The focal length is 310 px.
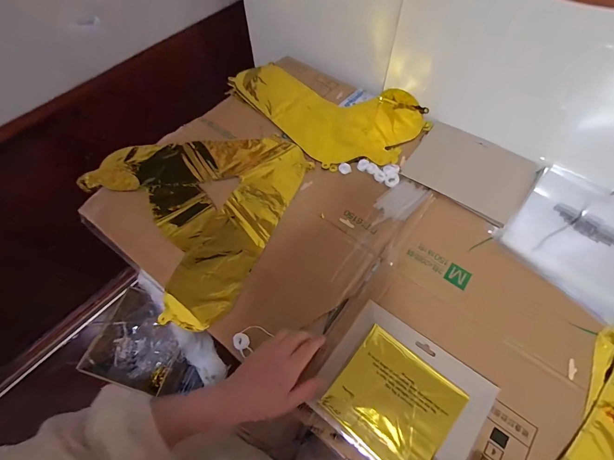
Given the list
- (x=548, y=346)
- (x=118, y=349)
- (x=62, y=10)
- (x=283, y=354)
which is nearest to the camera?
(x=283, y=354)

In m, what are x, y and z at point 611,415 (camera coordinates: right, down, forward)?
(0.387, 0.236, 0.399)

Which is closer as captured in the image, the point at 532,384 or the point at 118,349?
the point at 532,384

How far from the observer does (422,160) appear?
600 millimetres

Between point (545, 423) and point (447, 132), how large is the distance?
506 millimetres

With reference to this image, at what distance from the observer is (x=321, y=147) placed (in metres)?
0.61

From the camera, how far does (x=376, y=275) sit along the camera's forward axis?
488mm

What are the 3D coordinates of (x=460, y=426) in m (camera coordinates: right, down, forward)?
(0.190, 0.244, 0.390)

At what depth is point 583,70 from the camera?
502mm

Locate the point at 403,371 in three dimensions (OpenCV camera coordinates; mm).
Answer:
(128, 187, 416)

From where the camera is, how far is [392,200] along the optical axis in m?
0.55

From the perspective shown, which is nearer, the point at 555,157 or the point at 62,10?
the point at 555,157

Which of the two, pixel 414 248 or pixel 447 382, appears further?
pixel 414 248

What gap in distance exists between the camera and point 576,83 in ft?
1.69

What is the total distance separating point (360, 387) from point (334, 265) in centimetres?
17.4

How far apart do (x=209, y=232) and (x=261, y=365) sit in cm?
24.2

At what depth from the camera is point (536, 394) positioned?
1.329 ft

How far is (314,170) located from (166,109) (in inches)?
27.44

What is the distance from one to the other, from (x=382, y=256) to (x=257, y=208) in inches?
8.85

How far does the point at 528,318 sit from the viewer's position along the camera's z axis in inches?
17.43

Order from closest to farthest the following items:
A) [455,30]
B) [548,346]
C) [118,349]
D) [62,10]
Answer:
[548,346] → [455,30] → [62,10] → [118,349]

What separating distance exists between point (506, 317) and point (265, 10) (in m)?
0.95

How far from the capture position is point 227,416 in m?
0.35
